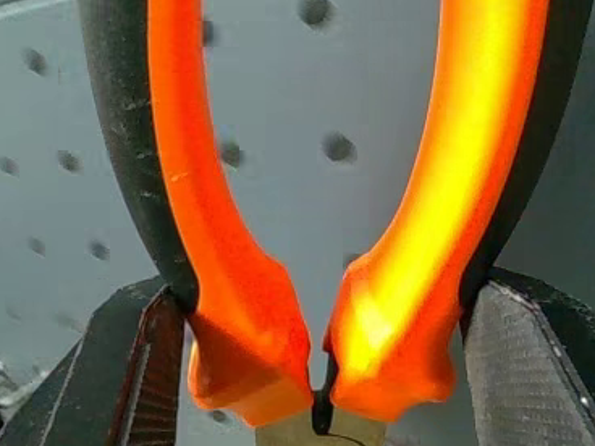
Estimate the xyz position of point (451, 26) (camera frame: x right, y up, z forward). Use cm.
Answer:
(1.6, 2.0, 6.8)

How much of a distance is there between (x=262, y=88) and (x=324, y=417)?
0.203 feet

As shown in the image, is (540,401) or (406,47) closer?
(540,401)

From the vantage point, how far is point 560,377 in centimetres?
6.9

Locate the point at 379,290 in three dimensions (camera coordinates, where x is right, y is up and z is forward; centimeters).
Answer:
(1.1, -0.9, 8.5)

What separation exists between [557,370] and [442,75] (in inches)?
1.34

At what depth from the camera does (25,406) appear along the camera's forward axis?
66mm

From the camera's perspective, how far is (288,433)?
0.100 m

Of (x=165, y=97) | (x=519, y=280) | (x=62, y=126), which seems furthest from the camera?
(x=62, y=126)

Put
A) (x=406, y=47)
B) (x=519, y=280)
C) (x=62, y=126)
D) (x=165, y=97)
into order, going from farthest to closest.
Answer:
1. (x=62, y=126)
2. (x=406, y=47)
3. (x=519, y=280)
4. (x=165, y=97)

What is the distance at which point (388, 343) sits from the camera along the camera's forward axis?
0.084m

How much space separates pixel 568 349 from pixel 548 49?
3.2 cm

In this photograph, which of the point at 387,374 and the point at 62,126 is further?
the point at 62,126

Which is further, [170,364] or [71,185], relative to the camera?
[71,185]

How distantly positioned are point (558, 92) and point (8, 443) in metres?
0.068

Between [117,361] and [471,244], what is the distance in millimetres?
43

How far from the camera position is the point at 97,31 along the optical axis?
62mm

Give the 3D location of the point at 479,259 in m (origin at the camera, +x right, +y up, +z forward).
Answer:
(0.022, -0.005, 0.079)

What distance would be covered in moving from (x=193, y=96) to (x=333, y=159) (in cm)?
5.8

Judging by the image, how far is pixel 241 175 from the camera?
0.433 feet

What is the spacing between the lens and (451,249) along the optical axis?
3.03 inches

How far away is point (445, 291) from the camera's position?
0.081 m

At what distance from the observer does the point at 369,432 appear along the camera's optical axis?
0.326 ft
